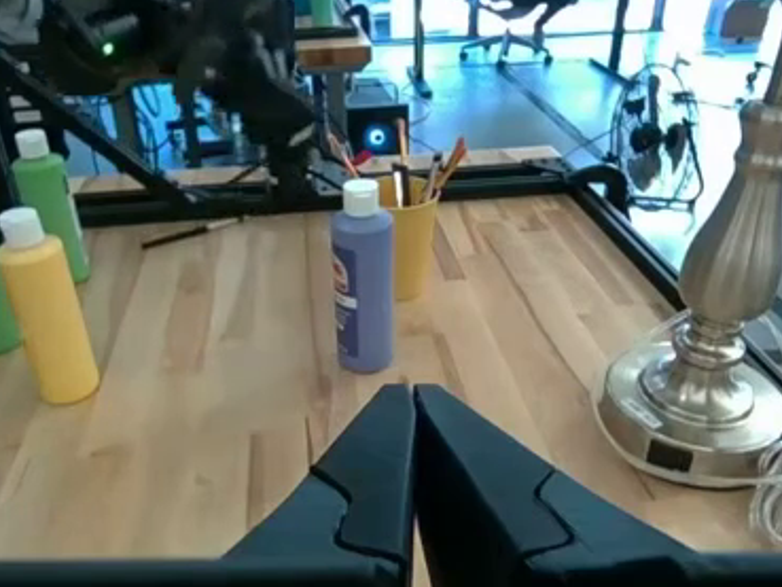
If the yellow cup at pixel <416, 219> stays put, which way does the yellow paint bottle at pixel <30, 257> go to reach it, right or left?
right
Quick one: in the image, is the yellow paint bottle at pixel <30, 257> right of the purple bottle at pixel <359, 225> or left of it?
left
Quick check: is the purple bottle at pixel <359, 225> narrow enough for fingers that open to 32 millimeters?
no
